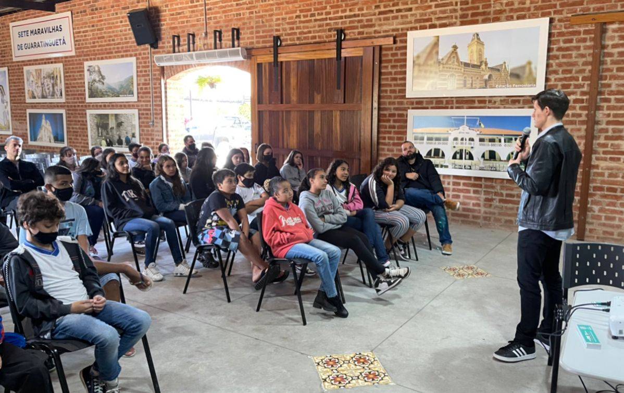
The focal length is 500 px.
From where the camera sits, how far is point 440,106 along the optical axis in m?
6.80

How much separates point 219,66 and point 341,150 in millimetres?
2929

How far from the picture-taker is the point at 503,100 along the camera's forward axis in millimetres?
6352

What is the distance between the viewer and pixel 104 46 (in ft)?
33.8

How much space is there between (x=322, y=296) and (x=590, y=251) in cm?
190

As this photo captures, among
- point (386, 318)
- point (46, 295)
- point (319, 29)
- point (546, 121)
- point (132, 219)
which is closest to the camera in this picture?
point (46, 295)

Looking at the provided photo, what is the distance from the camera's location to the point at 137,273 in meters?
2.91

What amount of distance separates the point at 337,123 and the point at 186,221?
3.33m

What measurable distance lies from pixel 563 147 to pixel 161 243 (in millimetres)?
4700

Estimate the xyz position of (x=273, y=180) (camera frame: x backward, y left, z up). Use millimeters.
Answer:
(-4012, 310, 127)

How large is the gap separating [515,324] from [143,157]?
4.89m

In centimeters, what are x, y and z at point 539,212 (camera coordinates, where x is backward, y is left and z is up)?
(-286, -132, -9)

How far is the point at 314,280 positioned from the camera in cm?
461

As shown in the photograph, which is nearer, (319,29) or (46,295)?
(46,295)

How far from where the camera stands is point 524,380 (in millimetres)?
2846

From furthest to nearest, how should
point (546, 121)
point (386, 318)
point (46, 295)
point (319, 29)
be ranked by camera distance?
point (319, 29)
point (386, 318)
point (546, 121)
point (46, 295)

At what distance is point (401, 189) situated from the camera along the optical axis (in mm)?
5445

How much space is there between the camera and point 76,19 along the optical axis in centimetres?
1067

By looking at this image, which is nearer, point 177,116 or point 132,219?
point 132,219

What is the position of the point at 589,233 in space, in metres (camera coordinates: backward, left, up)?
(-6.04, -3.39, -0.45)

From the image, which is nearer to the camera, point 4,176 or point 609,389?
point 609,389

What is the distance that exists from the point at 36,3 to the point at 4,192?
691 centimetres

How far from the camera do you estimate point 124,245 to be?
5918mm
